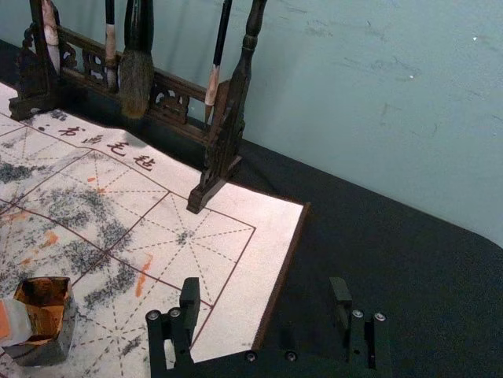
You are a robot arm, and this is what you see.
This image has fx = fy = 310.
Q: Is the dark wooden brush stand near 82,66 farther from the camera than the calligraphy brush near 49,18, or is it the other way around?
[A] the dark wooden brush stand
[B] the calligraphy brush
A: A
